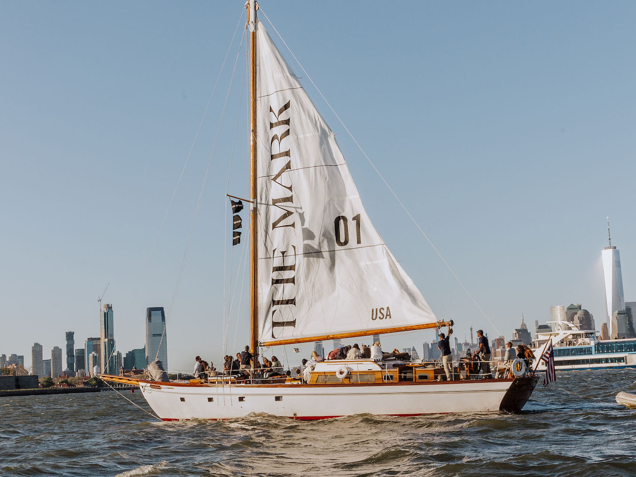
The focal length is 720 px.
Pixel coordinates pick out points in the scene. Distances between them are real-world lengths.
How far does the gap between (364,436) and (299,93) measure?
44.9 feet

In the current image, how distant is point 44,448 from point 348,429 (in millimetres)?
10609

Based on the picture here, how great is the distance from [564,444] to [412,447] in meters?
3.94

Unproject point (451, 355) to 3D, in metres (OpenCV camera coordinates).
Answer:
(4.62, 4.05, 25.18)

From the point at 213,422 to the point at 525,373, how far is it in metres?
11.5

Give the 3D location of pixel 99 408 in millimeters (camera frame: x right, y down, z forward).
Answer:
(-16005, 12465, 53235)

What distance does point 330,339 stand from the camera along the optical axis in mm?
27357

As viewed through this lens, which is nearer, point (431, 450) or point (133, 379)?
point (431, 450)

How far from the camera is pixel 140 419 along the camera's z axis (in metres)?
36.0

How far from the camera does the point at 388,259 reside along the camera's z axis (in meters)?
26.5

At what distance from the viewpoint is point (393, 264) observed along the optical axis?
2642 cm

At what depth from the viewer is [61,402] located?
73274 mm

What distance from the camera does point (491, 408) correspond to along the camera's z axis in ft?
80.8

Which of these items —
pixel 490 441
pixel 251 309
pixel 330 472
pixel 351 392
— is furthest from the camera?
pixel 251 309

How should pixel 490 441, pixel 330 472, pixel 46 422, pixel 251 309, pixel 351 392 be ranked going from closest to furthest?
pixel 330 472, pixel 490 441, pixel 351 392, pixel 251 309, pixel 46 422

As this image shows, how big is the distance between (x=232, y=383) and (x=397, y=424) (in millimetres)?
6881

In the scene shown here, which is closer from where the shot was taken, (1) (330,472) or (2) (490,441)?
(1) (330,472)

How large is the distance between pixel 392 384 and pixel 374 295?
12.0 ft

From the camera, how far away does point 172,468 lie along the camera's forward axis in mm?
18090

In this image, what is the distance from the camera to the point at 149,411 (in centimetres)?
4501

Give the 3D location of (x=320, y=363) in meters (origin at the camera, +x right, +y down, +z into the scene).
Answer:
(0.08, 4.39, 25.57)

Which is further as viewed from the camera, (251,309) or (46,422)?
(46,422)

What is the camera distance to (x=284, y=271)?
28334 mm
